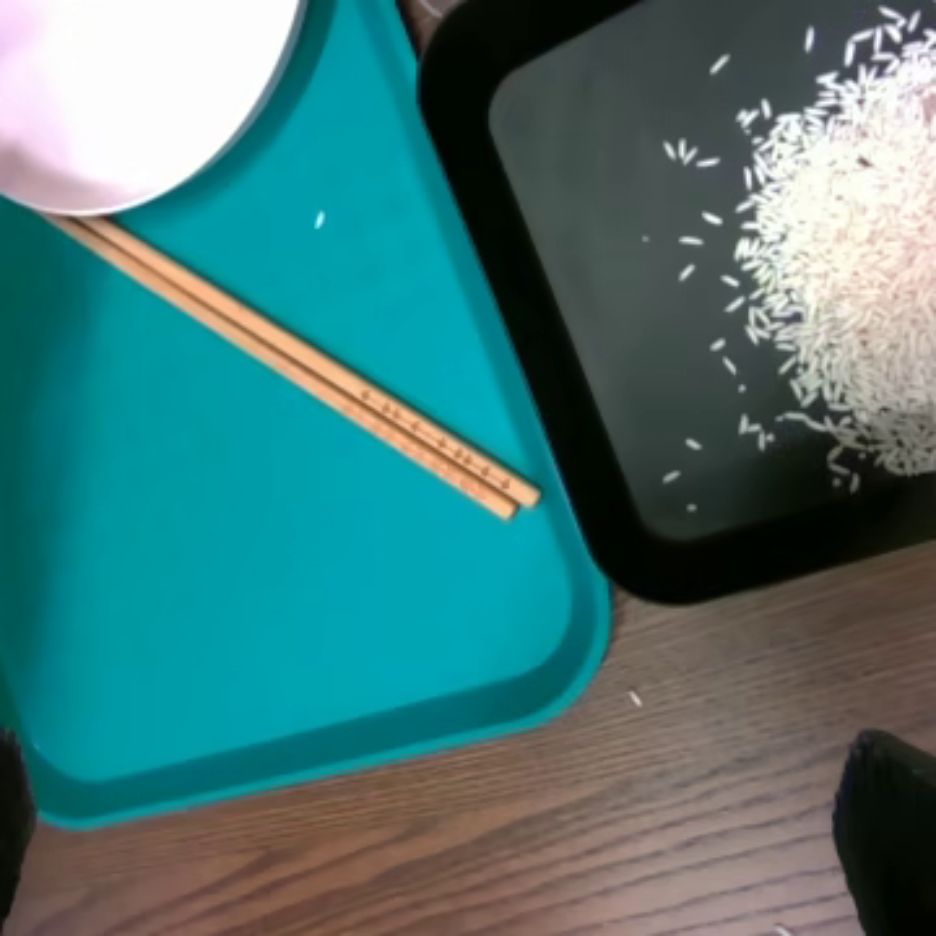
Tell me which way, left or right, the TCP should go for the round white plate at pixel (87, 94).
My answer: left.
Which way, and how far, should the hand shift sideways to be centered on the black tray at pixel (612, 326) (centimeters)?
Roughly 5.9 cm right for the black tray at pixel (612, 326).
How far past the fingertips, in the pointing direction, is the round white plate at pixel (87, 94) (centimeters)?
28.4 cm along the approach axis.
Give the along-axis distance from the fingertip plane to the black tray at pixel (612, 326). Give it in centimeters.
19.9 cm ahead.
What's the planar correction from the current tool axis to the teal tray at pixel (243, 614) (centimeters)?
To line the gripper up with the teal tray at pixel (243, 614) in its own frame, it should move 7.7 cm left and 12.7 cm down.
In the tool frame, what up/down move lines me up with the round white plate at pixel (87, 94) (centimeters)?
The up/down move of the end effector in its own frame that lines it up with the round white plate at pixel (87, 94) is 6.6 cm up.
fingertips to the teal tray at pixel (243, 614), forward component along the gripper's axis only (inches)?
About 8.5 in.
